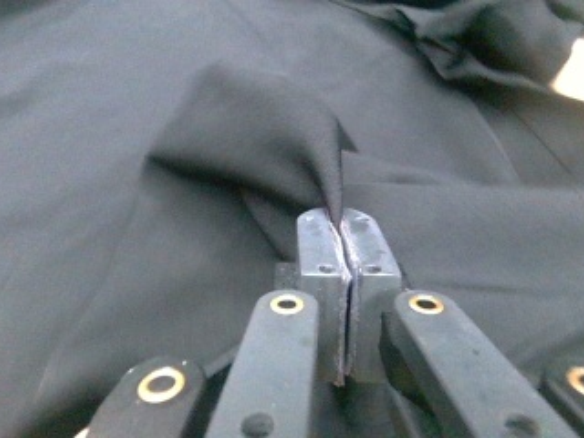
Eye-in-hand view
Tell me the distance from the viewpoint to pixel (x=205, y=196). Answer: 6.9 inches.
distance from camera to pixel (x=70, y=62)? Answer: 8.5 inches.
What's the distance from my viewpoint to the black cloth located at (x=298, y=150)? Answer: 5.3 inches.
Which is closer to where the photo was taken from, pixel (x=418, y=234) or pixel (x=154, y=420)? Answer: Pixel (x=154, y=420).
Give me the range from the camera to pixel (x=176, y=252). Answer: 6.4 inches.
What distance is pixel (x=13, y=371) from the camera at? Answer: 5.3 inches.
